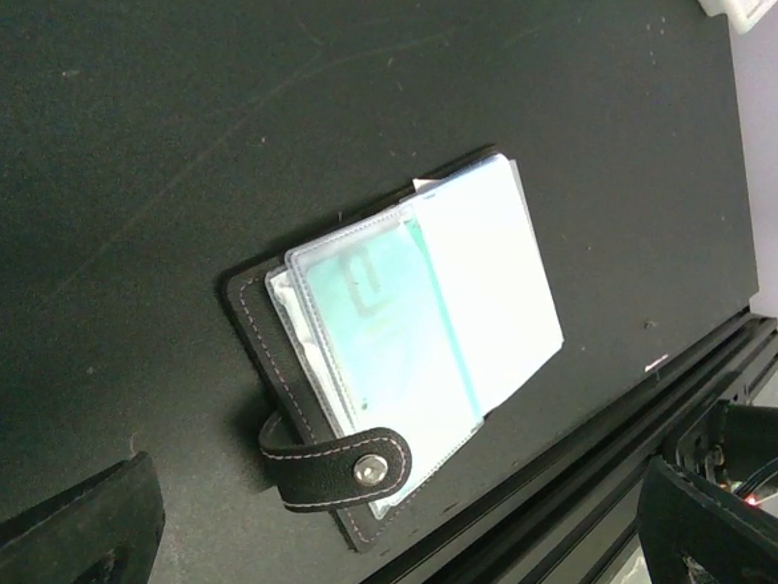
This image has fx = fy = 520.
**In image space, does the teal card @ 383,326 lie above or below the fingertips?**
above

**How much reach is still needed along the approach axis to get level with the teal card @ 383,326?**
3.4 in

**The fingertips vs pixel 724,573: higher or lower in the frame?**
higher

